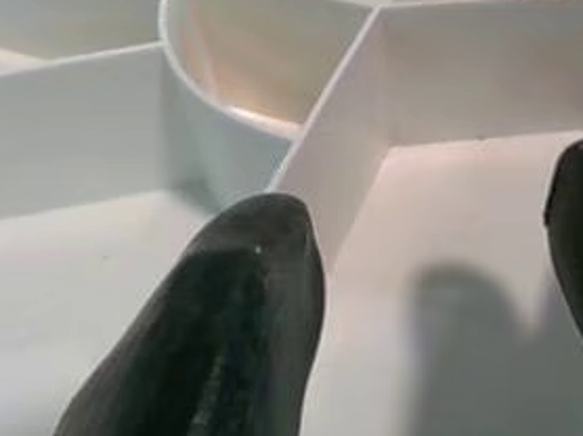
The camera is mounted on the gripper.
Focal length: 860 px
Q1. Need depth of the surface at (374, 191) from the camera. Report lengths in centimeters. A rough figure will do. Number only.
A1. 16

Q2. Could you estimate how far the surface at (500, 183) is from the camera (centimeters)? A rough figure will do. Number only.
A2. 15

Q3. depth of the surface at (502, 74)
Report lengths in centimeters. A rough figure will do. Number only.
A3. 15

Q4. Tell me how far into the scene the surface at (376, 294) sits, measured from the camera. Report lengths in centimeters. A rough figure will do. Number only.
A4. 14

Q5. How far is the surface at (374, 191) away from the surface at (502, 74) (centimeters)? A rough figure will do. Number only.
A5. 3

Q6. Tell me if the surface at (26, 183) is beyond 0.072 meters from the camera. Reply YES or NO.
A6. YES

